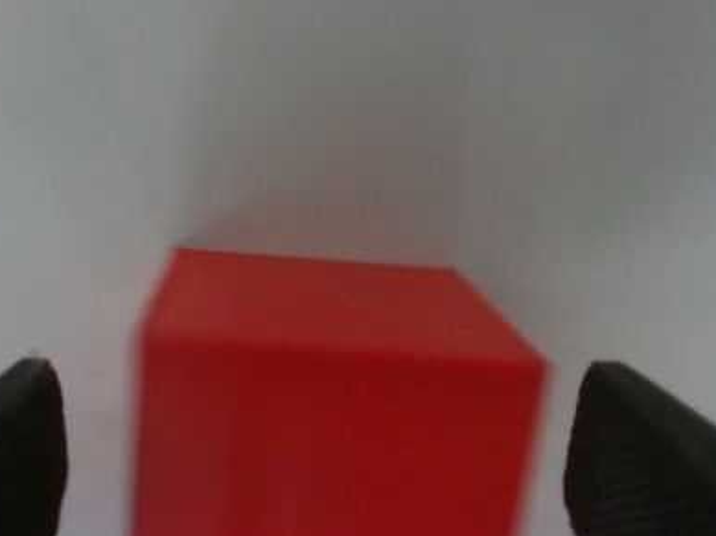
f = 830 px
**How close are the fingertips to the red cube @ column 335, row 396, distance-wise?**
Estimated at 0.7 centimetres.

